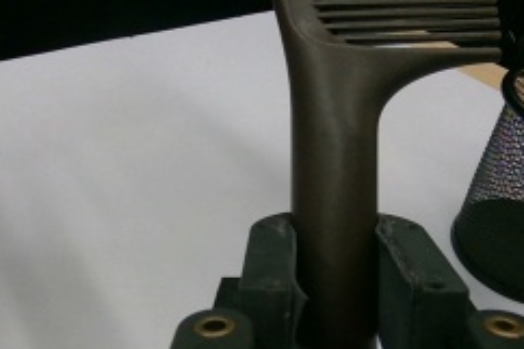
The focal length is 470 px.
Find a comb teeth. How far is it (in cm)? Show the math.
Pixel: (382, 3)
Endpoints: (315, 5), (494, 5)
Span in the image = 494 - 315 = 179 px
True span: about 3.4 cm
Distance = focal length * true span / span in the image = 470 * 3.4 / 179 = 8.9 cm
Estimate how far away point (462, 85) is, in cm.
43.5
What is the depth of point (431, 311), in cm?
6.6
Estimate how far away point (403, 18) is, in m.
0.086
